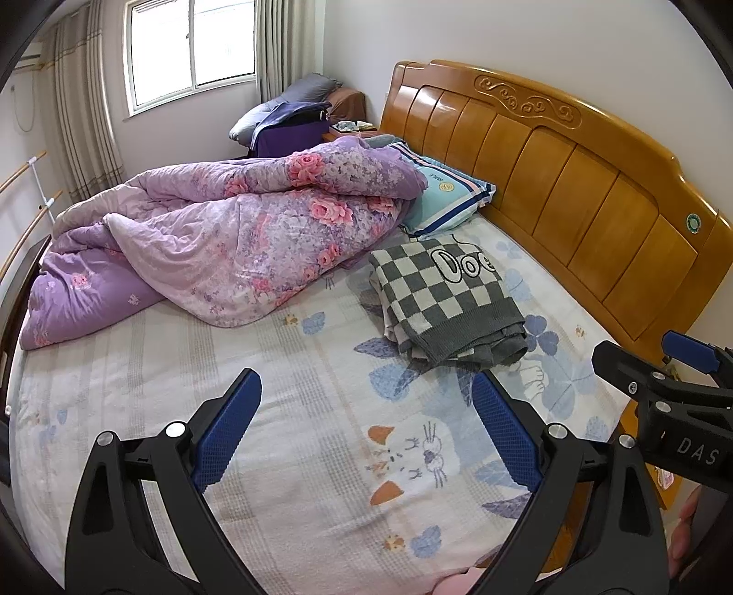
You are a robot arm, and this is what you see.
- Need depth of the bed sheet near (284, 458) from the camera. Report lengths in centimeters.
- 45.9 cm
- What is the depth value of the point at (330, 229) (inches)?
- 29.5 in
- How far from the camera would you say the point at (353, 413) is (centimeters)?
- 53.6 cm
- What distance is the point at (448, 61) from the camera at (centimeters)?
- 103.8 cm
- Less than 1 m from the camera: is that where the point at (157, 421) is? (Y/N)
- Y
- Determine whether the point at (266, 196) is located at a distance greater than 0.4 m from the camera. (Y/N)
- Y
